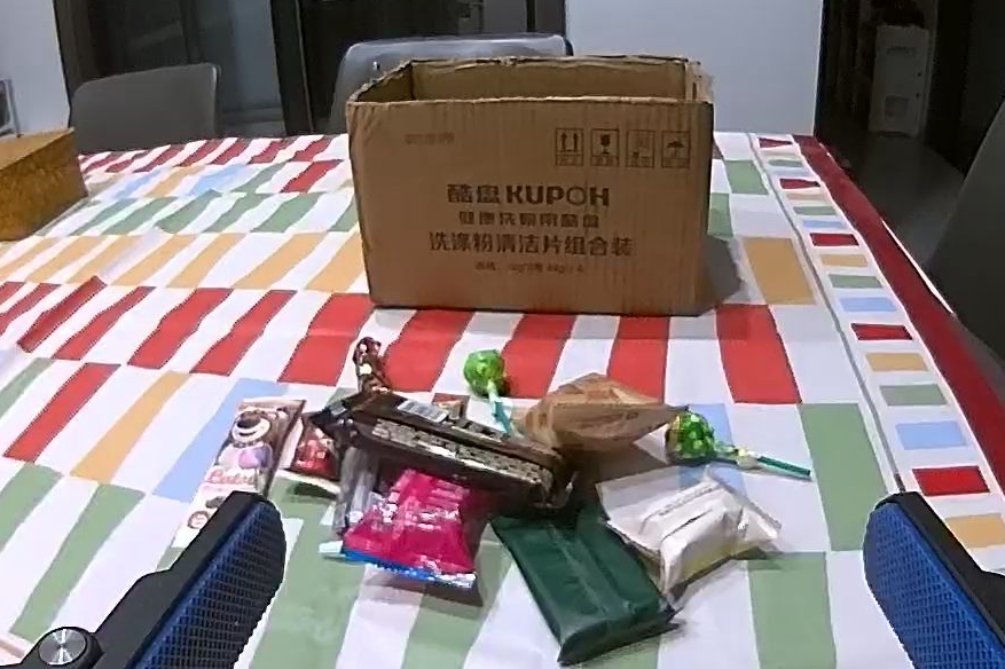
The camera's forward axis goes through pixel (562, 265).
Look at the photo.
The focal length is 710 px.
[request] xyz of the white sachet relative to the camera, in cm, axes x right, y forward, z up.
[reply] (4.8, 28.0, -10.0)
